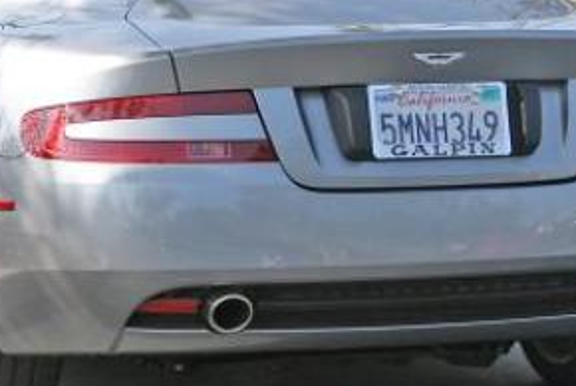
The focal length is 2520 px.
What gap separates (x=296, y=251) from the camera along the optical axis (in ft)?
20.4

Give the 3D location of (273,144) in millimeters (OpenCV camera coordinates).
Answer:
(-37, -120, 6237)

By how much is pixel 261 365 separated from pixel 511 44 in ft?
5.71

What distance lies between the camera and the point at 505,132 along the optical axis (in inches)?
253

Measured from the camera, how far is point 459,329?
6.44 m

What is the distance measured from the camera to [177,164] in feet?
20.4

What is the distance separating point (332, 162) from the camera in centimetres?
627

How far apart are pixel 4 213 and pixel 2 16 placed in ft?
2.73

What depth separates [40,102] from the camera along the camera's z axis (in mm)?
6430

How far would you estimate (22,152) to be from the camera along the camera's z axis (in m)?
6.42

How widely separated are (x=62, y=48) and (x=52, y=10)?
505 millimetres

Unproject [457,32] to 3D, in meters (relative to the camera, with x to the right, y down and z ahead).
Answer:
(0.44, -0.41, 6.48)

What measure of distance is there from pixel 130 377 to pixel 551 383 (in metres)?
1.27

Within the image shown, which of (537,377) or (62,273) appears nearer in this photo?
(62,273)

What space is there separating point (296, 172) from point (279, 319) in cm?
38

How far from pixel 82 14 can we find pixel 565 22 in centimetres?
131

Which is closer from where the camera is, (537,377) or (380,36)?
(380,36)

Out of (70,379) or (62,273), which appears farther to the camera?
(70,379)

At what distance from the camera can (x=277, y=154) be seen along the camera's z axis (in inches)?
245

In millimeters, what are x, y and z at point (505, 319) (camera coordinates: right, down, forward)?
(556, 322, 6502)

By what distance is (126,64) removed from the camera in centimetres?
631
